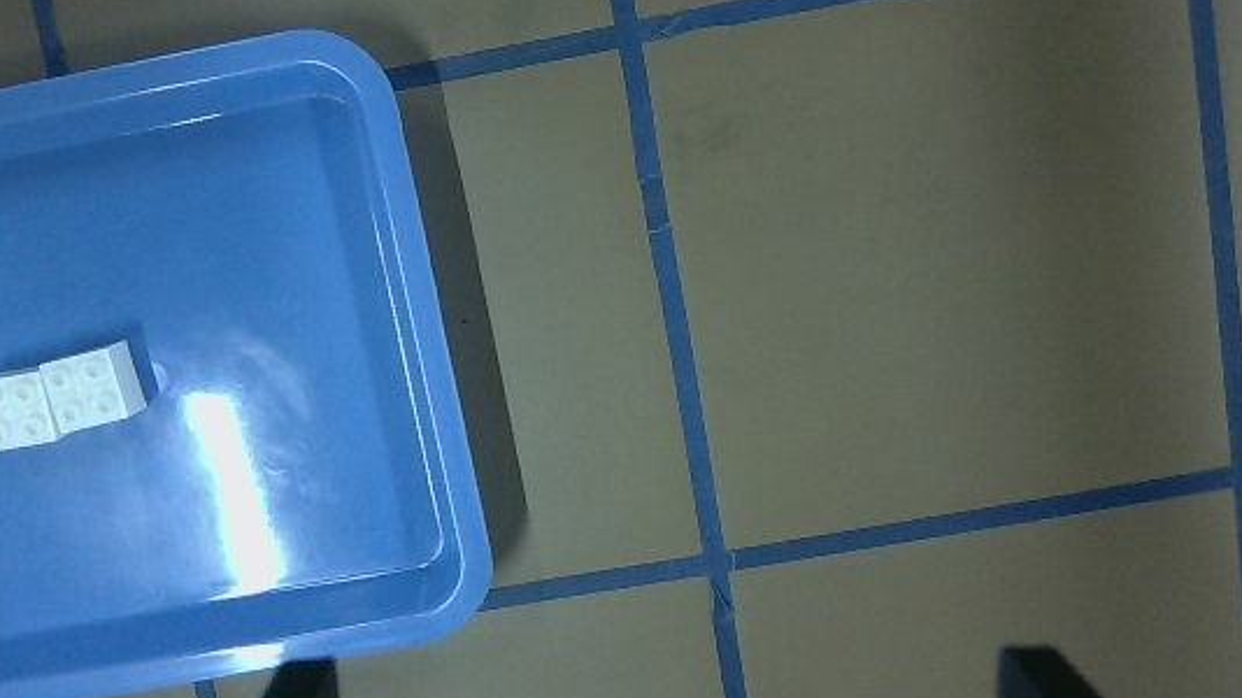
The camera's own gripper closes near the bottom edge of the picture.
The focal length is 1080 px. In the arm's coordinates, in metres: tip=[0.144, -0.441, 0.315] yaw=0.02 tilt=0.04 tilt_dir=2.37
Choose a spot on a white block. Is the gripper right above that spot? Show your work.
White block: pixel (94, 389)
Where the gripper would land: (632, 358)
Gap right in the picture ≈ -0.234 m
Gap up in the picture ≈ -0.006 m
Picture right, in the arm's axes = (cos(yaw), sin(yaw)) = (cos(0.02), sin(0.02)) = (1.000, 0.020)
Picture up, in the arm's axes = (-sin(yaw), cos(yaw)) = (-0.020, 1.000)
Move = gap right × picture right + gap up × picture up = -0.234 × (1.000, 0.020) + (-0.006) × (-0.020, 1.000) = (-0.234, -0.011) m
New position = tip + move = (0.144, -0.441) + (-0.234, -0.011) = (-0.090, -0.452) m
Length of the move = √((-0.234)² + (-0.011)²) = 0.234 m
Lined up (within 0.02 m)? 0.234 ≥ 0.02, so no
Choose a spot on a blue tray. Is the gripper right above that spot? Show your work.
Blue tray: pixel (208, 205)
Where the gripper would land: (632, 358)
Gap right in the picture ≈ -0.185 m
Gap up in the picture ≈ 0.072 m
Picture right, in the arm's axes = (cos(yaw), sin(yaw)) = (cos(0.02), sin(0.02)) = (1.000, 0.020)
Picture up, in the arm's axes = (-sin(yaw), cos(yaw)) = (-0.020, 1.000)
Move = gap right × picture right + gap up × picture up = -0.185 × (1.000, 0.020) + 0.072 × (-0.020, 1.000) = (-0.186, 0.068) m
New position = tip + move = (0.144, -0.441) + (-0.186, 0.068) = (-0.042, -0.373) m
Length of the move = √((-0.186)² + 0.068²) = 0.198 m
Lined up (within 0.02 m)? 0.198 ≥ 0.02, so no
